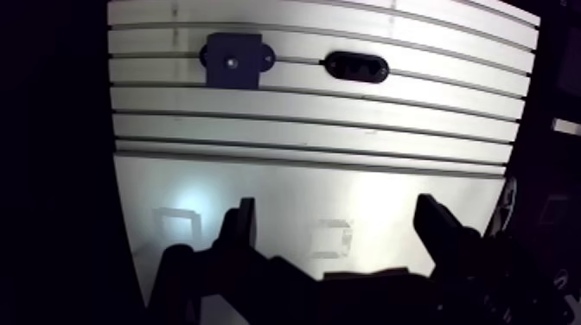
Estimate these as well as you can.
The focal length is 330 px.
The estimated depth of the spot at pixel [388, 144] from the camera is 0.571 m.
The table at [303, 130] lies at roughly 0.557 m from the camera.
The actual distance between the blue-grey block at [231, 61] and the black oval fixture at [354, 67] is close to 0.192 m.
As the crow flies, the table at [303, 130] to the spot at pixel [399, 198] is 0.232 m.
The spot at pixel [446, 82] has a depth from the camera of 0.524 m.
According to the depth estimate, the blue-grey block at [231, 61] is 0.436 m from the camera.
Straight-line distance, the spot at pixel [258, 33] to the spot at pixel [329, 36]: 0.112 m.
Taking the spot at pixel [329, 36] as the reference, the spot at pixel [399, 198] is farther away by 0.117 m.
